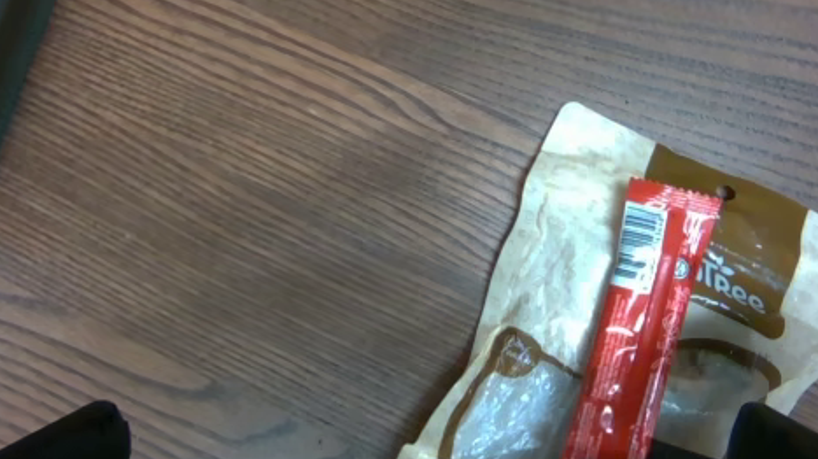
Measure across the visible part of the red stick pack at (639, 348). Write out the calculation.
Actual size: about 2.7 cm
Edges: (596, 337), (671, 356)
Size in the image = sqrt((671 - 596)^2 + (356 - 337)^2) = 77 px
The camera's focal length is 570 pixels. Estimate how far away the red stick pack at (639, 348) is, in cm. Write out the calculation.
Depth = focal length * actual size / size in the image = 570 * 2.7 / 77 = 20.0 cm
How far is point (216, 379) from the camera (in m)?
0.263
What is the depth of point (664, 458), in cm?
20.7
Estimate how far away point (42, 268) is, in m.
0.269
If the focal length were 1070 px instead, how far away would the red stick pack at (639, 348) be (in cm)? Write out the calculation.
Depth = focal length * actual size / size in the image = 1070 * 2.7 / 77 = 37.5 cm
